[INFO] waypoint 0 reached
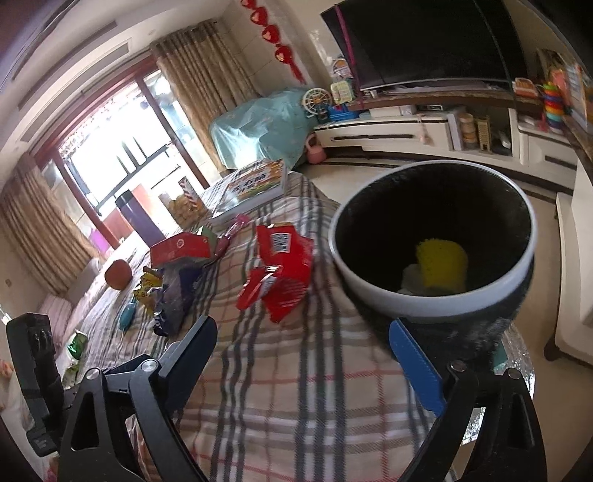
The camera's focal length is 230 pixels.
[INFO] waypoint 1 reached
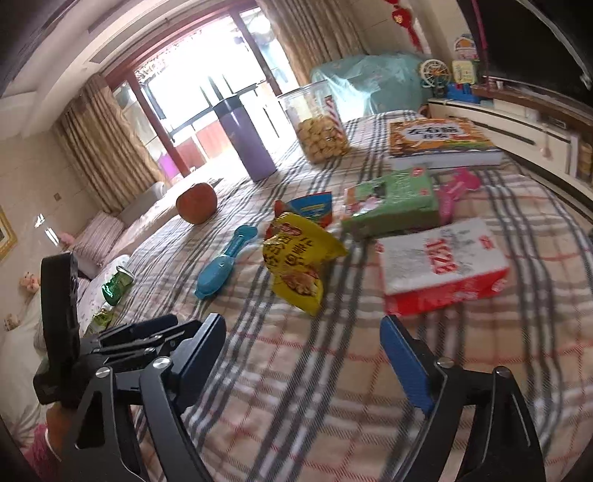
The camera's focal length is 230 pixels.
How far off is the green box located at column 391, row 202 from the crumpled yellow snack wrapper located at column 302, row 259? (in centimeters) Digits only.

8.3

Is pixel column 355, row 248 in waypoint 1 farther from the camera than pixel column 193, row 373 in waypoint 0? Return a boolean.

true

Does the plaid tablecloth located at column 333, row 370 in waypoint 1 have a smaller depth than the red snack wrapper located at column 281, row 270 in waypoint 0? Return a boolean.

true

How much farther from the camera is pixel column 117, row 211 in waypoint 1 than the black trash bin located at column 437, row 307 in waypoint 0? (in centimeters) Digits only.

179.1

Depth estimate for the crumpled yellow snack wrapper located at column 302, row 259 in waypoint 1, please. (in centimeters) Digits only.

15.6

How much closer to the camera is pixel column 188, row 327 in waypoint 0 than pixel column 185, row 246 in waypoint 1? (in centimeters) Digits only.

12.2

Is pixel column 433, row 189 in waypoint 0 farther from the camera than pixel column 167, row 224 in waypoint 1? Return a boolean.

false

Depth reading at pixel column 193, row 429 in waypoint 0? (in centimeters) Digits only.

14.1

